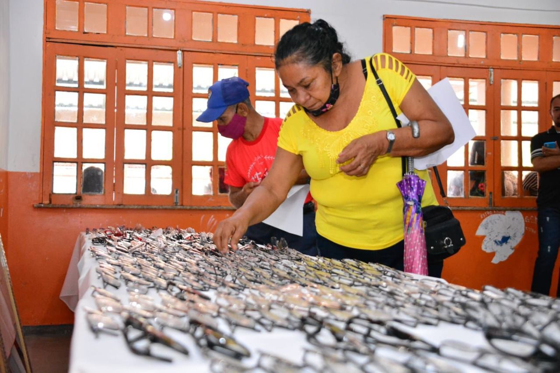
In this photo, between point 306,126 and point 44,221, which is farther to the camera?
point 44,221

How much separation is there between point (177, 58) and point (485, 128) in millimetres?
3191

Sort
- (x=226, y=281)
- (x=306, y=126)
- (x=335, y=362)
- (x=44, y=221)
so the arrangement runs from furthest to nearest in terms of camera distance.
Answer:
(x=44, y=221), (x=306, y=126), (x=226, y=281), (x=335, y=362)

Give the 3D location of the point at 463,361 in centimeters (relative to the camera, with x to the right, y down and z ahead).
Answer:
(27, 26, 74)

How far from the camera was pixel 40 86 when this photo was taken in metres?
4.52

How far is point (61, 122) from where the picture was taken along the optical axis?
4.57 meters

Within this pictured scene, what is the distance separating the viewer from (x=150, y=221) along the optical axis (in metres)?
4.62

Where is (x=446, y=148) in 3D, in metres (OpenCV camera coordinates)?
(0.67, -0.15, 2.04)

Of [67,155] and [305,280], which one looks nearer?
[305,280]

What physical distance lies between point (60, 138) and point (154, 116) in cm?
86

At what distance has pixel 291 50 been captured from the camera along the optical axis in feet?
6.07

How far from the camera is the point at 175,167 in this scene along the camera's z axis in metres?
4.72

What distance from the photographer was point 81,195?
14.9 ft

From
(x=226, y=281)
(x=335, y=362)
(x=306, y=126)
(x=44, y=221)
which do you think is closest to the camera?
(x=335, y=362)

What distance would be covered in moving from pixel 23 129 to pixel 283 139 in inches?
129

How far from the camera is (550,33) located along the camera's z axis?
5.38m

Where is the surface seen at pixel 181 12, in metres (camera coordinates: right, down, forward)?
(-0.93, -1.63, 4.75)

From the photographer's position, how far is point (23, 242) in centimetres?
444

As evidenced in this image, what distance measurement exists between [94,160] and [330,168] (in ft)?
10.7

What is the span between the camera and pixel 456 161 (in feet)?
17.1

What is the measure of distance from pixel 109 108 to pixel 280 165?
9.78 feet

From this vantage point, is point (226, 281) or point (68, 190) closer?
point (226, 281)

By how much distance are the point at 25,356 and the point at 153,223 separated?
2334mm
